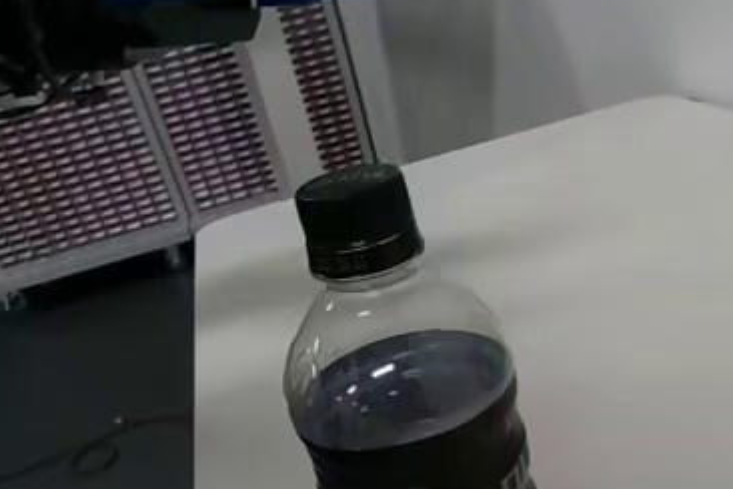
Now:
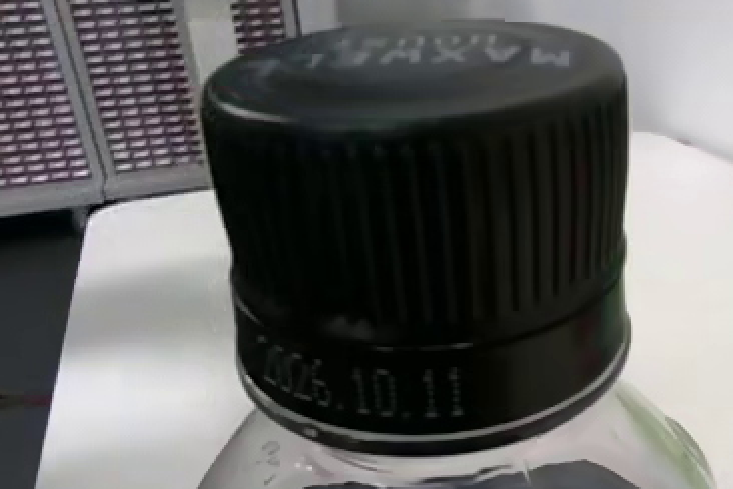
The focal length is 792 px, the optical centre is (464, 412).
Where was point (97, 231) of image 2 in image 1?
[206, 240]
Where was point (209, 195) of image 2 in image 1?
[289, 203]
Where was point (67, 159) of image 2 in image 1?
[154, 204]
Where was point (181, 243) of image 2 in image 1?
[273, 242]
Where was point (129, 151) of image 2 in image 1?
[208, 189]
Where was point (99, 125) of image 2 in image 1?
[180, 171]
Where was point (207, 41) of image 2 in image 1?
[270, 76]
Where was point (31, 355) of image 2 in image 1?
[146, 382]
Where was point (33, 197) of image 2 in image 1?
[130, 242]
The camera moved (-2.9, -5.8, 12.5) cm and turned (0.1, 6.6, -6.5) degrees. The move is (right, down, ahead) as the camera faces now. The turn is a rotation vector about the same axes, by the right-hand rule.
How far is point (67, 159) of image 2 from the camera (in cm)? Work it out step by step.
Same point in image 1: (154, 204)
Lens distortion: small
Corrected for the turn = (154, 204) rotated by (-0.1, -6.6, 6.5) degrees = (71, 154)
Shift in y = 154 - 159 = -5 px, too small to triangulate
Depth: about 293.0 cm
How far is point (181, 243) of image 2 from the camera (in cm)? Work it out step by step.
Same point in image 1: (273, 242)
Lens distortion: small
Corrected for the turn = (273, 242) rotated by (-0.1, -6.6, 6.5) degrees = (195, 211)
Shift in y = 211 - 243 = -32 px
Pixels from centre = 211 - 412 = -201 px
Depth = (focal length * move down - pixels from centre * move ahead) / shift = (792 * (-5.8) - (-201) * 12.5) / (-32) = (-4593.6 - (-2512.5)) / (-32) = -2081.1 / (-32) = 65.0 cm
